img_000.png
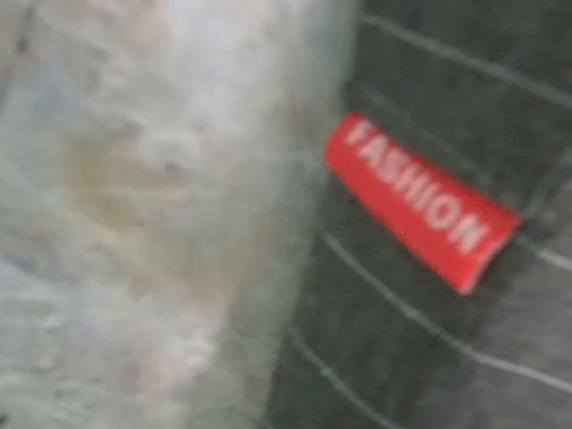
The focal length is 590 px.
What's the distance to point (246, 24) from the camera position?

6.9 cm

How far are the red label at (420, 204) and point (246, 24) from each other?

2.6 cm

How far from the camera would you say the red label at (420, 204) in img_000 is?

6.3 cm

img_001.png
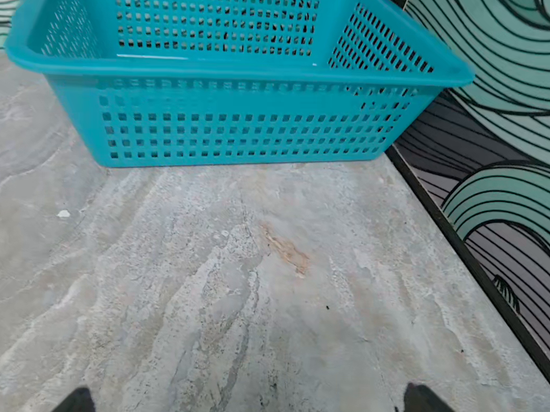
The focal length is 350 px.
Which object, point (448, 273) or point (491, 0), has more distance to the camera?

Point (491, 0)

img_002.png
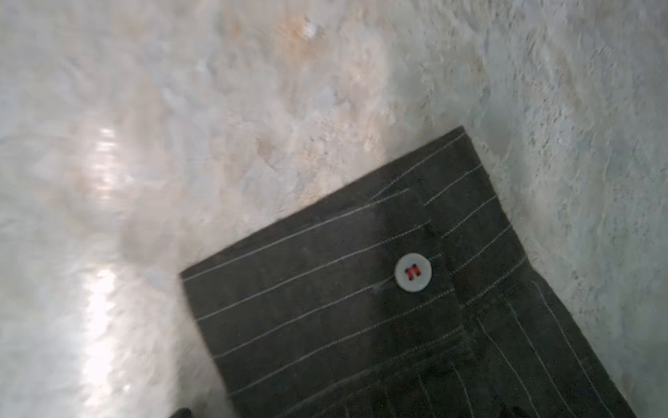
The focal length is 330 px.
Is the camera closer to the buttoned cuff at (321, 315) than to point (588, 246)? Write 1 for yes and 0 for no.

1

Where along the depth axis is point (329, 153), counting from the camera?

10.8 cm

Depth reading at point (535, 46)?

12.5 cm

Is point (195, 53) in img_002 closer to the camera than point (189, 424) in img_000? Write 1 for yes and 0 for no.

0

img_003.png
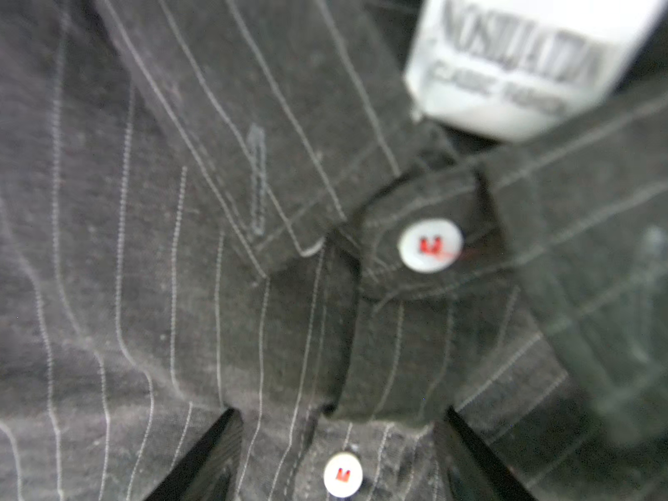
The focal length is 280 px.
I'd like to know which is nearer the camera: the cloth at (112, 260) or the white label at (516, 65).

The white label

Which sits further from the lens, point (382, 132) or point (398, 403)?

Point (398, 403)

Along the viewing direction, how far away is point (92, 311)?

8.8 cm

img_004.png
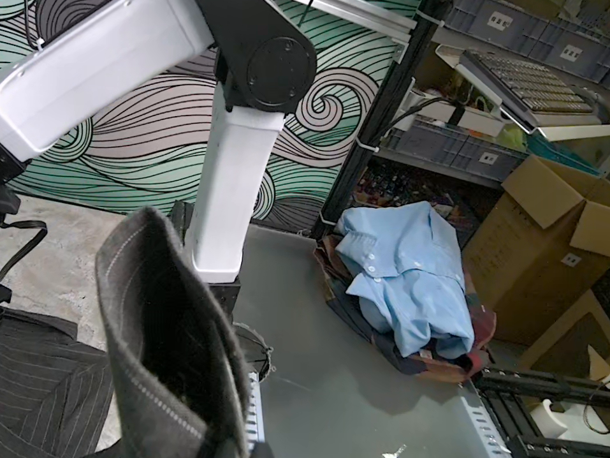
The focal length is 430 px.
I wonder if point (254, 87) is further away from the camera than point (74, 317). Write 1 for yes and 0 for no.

0

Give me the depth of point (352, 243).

75.1 cm

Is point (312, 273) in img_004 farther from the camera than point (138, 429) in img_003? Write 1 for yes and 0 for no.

1

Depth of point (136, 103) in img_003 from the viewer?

7.3 cm

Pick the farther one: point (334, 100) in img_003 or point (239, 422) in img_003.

Point (239, 422) in img_003

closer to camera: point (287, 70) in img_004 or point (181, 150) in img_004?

Point (287, 70) in img_004

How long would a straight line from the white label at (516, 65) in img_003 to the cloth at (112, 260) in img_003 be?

11.3 cm

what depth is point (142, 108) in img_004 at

68.7 cm

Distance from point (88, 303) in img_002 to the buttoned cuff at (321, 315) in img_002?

6.6 cm

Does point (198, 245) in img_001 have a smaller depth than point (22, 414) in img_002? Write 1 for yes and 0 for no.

0

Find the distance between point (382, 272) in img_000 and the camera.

6.8 cm

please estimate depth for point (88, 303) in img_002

9.3 cm

